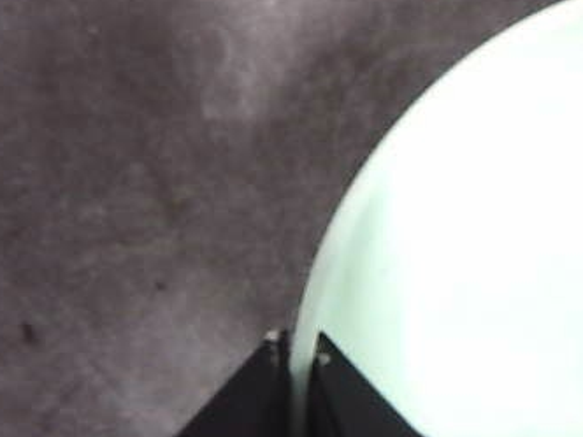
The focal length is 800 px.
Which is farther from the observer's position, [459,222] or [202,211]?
[202,211]

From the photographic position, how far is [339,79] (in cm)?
19.8

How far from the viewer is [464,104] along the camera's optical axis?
0.472 feet

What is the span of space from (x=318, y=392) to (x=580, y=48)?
7.7 centimetres

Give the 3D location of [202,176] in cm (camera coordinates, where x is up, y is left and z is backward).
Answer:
(1.0, 2.1, -18.8)

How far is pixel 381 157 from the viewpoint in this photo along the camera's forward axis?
11.2cm

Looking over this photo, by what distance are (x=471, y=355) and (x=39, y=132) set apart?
107 mm

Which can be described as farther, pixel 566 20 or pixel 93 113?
pixel 93 113

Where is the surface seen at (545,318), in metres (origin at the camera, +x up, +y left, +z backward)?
(-0.021, -0.053, -0.168)

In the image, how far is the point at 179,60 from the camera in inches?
7.48

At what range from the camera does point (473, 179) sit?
0.507 ft

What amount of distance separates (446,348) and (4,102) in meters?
0.111

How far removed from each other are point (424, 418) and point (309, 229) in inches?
2.14

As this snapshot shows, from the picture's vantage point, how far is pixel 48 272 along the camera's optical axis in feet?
0.586

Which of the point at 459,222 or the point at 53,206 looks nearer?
the point at 459,222

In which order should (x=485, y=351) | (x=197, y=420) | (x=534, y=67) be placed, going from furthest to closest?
(x=485, y=351)
(x=534, y=67)
(x=197, y=420)

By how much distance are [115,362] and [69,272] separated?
0.89 inches

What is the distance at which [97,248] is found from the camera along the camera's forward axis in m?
0.181

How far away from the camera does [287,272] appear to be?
190mm

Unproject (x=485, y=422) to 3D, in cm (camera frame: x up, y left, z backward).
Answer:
(-4.2, -4.0, -16.4)

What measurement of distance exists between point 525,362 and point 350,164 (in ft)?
0.205

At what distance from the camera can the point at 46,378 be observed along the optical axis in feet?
0.578

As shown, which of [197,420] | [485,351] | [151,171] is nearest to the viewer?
[197,420]
